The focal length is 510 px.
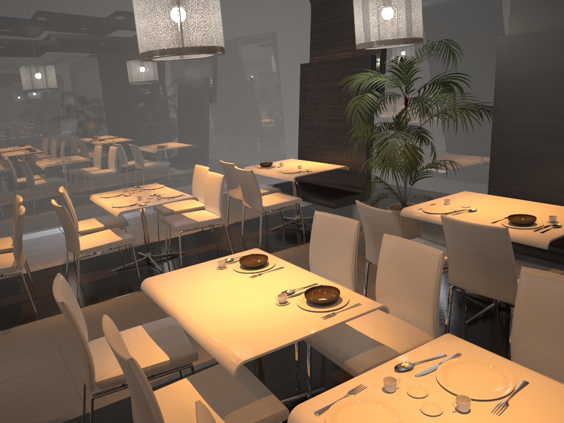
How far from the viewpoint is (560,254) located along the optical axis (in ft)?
12.2

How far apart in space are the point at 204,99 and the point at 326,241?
5133 mm

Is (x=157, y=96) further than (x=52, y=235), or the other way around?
(x=157, y=96)

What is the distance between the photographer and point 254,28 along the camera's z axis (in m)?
8.14

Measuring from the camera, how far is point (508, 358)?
299cm

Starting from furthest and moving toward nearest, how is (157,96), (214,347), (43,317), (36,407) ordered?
1. (157,96)
2. (43,317)
3. (36,407)
4. (214,347)

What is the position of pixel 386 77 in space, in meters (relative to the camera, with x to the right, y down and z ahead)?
(1.14, -1.45, 5.48)

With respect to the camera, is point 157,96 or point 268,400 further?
point 157,96

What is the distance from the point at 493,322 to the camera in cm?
360

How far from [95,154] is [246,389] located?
18.7ft

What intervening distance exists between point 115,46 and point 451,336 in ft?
21.3

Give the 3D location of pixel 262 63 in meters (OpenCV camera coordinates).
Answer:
(-0.32, -2.44, 8.32)

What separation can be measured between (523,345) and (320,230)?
1.47 m

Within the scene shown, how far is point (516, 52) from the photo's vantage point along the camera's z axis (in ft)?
14.0

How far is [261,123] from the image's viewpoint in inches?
335

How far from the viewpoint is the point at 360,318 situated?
110 inches

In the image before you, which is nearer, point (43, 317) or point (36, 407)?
point (36, 407)

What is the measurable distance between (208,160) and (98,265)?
9.97 feet

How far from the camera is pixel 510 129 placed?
4.40 meters

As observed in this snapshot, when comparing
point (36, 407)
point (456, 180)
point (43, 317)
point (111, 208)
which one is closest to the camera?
point (36, 407)

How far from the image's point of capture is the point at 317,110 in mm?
6628

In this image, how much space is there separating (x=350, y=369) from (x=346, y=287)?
903 millimetres

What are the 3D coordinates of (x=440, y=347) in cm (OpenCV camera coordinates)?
(59, 50, 196)
